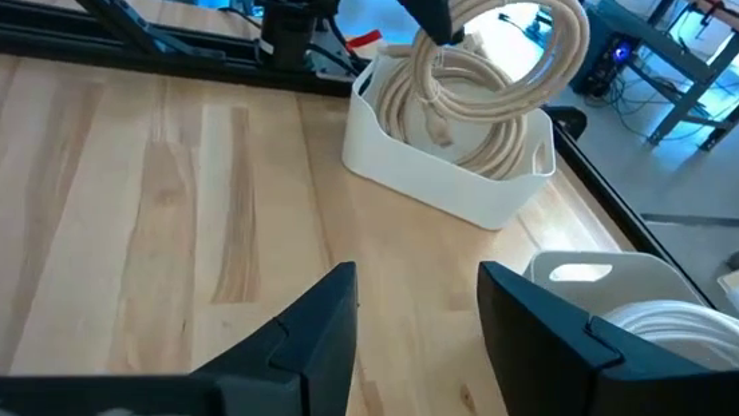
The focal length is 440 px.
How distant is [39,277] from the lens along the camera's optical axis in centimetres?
27.3

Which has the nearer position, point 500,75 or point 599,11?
point 500,75

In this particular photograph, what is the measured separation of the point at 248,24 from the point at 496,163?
393 mm

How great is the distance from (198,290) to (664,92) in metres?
3.78

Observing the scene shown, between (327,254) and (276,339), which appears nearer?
(276,339)

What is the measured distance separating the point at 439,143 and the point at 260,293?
8.29 inches

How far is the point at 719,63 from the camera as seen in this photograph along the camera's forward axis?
2.66 m

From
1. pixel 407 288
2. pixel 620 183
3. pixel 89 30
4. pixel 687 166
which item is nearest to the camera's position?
pixel 407 288

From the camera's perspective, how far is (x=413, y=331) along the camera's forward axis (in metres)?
0.32

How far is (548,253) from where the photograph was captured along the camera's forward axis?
296 mm

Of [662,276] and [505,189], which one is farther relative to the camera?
[505,189]

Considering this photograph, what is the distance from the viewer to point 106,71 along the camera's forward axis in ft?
1.44

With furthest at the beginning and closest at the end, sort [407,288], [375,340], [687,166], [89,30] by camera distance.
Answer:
1. [687,166]
2. [89,30]
3. [407,288]
4. [375,340]

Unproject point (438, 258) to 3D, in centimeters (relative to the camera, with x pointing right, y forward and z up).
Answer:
(6.0, 37.9, -4.4)

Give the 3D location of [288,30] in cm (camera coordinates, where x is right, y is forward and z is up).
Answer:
(-8.6, 46.8, 18.9)

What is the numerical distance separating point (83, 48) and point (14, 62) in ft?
0.19

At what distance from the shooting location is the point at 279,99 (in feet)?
1.59

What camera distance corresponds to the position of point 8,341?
9.58 inches

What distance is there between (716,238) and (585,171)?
2430 mm

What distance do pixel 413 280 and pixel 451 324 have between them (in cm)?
4.6

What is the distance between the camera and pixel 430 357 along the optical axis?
30.7 cm

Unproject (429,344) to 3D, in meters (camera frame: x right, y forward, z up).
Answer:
(0.043, 0.315, -0.099)

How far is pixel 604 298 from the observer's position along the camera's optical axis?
0.35 meters
